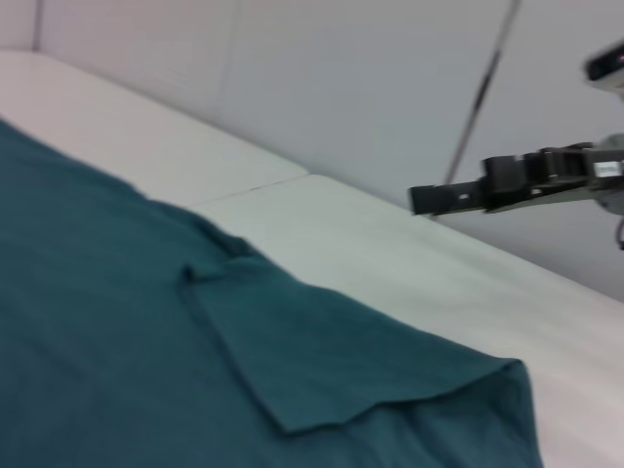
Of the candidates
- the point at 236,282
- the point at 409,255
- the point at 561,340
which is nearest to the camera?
the point at 236,282

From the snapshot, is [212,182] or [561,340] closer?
[561,340]

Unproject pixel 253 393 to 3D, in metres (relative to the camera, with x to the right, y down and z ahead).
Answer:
(-0.032, 0.096, 0.365)

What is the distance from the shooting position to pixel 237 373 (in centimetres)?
37.9

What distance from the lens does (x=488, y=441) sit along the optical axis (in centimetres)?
38.8

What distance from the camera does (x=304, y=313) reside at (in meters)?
0.462

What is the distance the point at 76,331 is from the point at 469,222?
568 mm

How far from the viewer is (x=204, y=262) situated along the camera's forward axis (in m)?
0.494

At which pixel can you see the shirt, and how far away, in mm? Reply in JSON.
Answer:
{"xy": [147, 362], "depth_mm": 364}

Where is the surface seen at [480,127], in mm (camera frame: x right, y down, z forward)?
(222, -142, 762)

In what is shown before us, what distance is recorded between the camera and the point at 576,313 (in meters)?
0.653

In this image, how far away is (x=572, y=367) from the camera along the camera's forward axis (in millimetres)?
531

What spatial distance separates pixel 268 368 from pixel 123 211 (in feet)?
0.803

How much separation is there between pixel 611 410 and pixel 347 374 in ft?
0.755

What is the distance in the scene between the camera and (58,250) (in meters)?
0.459

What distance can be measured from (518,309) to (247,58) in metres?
0.532

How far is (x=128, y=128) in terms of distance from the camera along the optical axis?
80.6 centimetres

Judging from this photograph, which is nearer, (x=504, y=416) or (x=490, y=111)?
(x=504, y=416)
